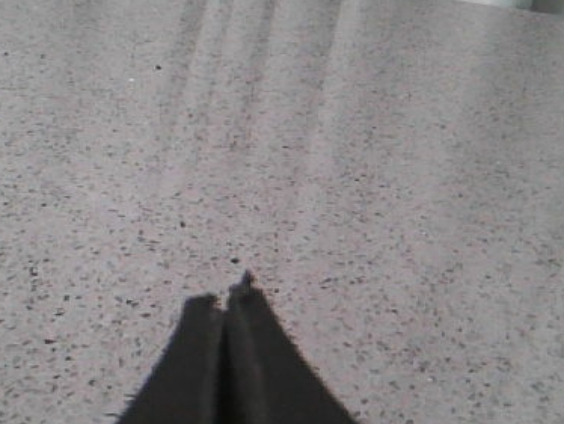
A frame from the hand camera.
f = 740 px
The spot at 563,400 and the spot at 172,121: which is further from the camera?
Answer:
The spot at 172,121.
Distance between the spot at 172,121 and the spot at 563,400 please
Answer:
7.8 inches.
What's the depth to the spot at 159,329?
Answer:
8.8 inches.
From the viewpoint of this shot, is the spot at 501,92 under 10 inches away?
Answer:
No.
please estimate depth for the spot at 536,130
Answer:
16.0 inches.
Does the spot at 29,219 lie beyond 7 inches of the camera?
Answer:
Yes.
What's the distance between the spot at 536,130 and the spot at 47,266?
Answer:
10.9 inches.
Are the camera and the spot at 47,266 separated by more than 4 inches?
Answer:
Yes.
